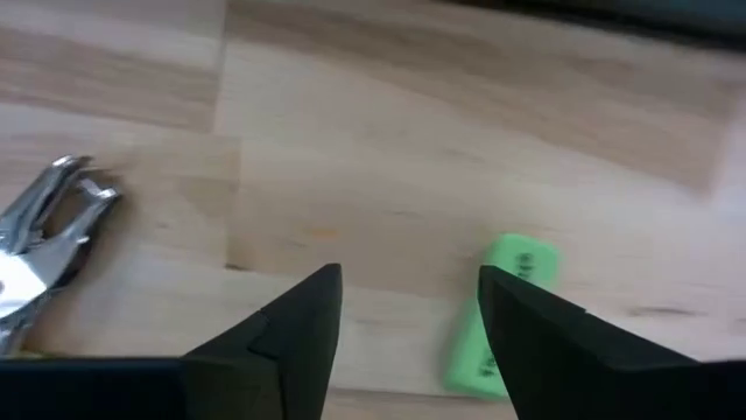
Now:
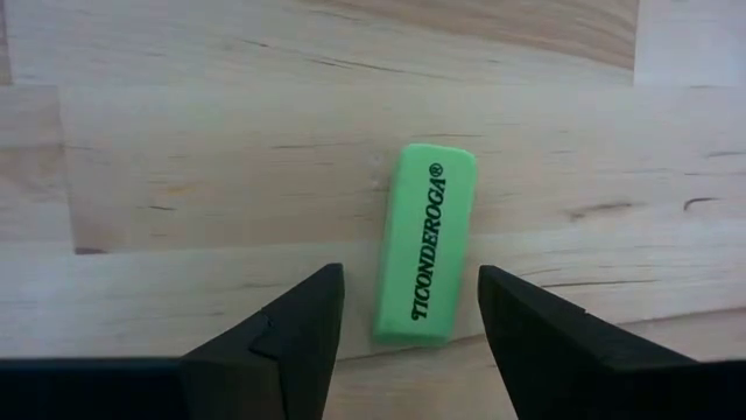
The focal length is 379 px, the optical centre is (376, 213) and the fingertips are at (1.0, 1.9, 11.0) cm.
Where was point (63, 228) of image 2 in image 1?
[220, 246]
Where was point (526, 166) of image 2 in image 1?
[599, 264]
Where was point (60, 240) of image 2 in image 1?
[216, 255]
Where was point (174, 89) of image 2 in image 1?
[328, 154]
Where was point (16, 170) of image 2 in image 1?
[199, 196]
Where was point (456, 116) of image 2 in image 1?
[548, 213]
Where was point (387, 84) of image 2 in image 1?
[496, 178]
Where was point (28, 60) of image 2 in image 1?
[228, 116]
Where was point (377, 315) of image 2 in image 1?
[449, 366]
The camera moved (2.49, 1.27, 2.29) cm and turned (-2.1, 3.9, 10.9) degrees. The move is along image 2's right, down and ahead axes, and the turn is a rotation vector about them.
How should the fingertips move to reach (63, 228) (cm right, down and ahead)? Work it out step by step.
In image 1: (220, 246)
Lens distortion: small
Corrected for the turn = (220, 246) rotated by (2.1, -3.9, -10.9) degrees = (198, 265)
Disparity in x = 198 − 63 = 135 px
Pixels from centre = 198 − 376 = -178 px
Depth = (focal length × move right − pixels from centre × move ahead) ÷ disparity = (379 × 2.49 − (-178) × 2.29) ÷ 135 = (943.71 − (-407.62)) ÷ 135 = 1351.33 ÷ 135 = 10.0 cm
Right of the camera = (x − centre x) × depth ÷ focal length = (63 − 376) × 10.0 ÷ 379 = -8.3 cm
Down from the camera = (y − centre y) × depth ÷ focal length = (228 − 213) × 10.0 ÷ 379 = 0.4 cm
From the fingertips = (right, down, depth) − fingertips = (-8.3, 0.4, 10.0) − (1.0, 1.9, 11.0) = (-9.3, -1.5, -1.0) cm
Would the fingertips close on that exact spot? no
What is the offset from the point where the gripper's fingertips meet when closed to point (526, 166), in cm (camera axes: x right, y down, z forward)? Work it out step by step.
In image 1: (599, 264)
Lens distortion: small
Corrected for the turn = (599, 264) rotated by (2.1, -3.9, -10.9) degrees = (569, 209)
Disparity in x = 569 − 526 = 43 px
Pixels from centre = 569 − 376 = 193 px
Depth = (focal length × move right − pixels from centre × move ahead) ÷ disparity = (379 × 2.49 − 193 × 2.29) ÷ 43 = (943.71 − 441.97) ÷ 43 = 501.74 ÷ 43 = 11.7 cm
Right of the camera = (x − centre x) × depth ÷ focal length = (526 − 376) × 11.7 ÷ 379 = 4.6 cm
Down from the camera = (y − centre y) × depth ÷ focal length = (166 − 213) × 11.7 ÷ 379 = -1.5 cm
From the fingertips = (right, down, depth) − fingertips = (4.6, -1.5, 11.7) − (1.0, 1.9, 11.0) = (3.6, -3.4, 0.7) cm
Would the fingertips close on that exact spot? no
